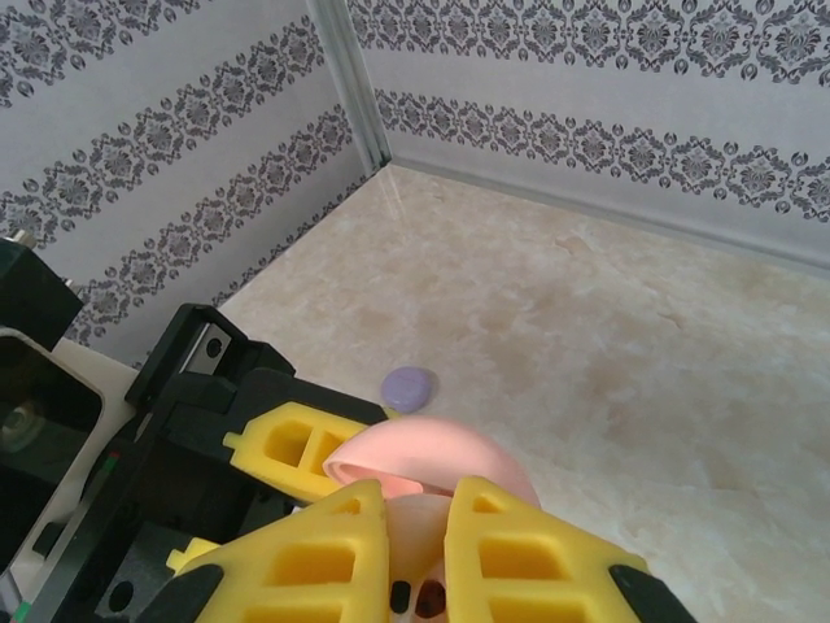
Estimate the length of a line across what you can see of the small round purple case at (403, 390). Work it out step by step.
Real span ≈ 5.0 cm
Edges: (381, 390), (431, 390)
Apparent span = 431 − 381 = 50 px
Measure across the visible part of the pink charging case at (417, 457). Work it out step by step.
Real span ≈ 3.9 cm
Edges: (333, 453), (519, 463)
Apparent span = √((519 − 333)² + (463 − 453)²) = 186 px
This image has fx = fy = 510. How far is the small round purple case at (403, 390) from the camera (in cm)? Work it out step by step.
Depth = focal length × real span / apparent span = 510 × 5.0 / 50 = 51.0 cm
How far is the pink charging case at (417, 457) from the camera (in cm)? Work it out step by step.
Depth = focal length × real span / apparent span = 510 × 3.9 / 186 = 10.7 cm
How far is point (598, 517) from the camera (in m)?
0.406
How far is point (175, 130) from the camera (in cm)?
64.4
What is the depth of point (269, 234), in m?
0.806
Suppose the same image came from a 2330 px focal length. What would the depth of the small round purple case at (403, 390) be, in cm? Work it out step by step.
Depth = focal length × real span / apparent span = 2330 × 5.0 / 50 = 233.0 cm
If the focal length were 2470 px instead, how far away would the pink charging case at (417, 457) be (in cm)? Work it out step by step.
Depth = focal length × real span / apparent span = 2470 × 3.9 / 186 = 51.8 cm
